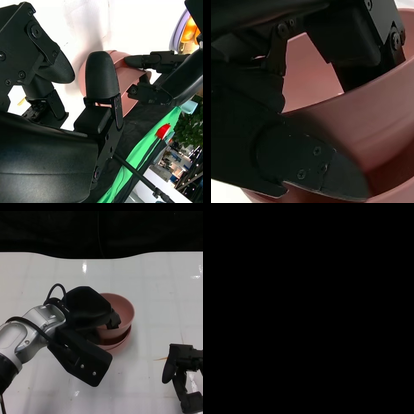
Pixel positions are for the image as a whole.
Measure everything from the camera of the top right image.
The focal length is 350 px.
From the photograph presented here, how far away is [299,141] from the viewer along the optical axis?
10.7 cm

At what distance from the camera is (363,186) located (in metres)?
0.13

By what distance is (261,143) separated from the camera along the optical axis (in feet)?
0.32

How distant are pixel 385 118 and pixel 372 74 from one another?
0.056ft

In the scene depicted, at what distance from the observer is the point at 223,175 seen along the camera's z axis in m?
0.09

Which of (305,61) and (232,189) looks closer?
(305,61)

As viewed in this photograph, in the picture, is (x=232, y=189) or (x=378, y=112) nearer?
(x=378, y=112)

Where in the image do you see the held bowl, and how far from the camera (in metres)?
(374,108), 0.123 metres

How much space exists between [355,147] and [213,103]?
5.9 cm

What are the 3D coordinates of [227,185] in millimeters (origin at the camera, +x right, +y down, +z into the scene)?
(-71, 71, 309)

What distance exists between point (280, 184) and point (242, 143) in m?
0.02

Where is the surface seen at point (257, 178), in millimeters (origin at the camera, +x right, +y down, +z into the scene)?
(-15, 21, 100)

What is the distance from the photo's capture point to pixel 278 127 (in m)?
0.10

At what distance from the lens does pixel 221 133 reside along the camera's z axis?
9.3 cm

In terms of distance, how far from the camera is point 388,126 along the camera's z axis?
0.427 ft

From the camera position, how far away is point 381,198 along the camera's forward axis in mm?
146

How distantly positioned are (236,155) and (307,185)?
26 millimetres
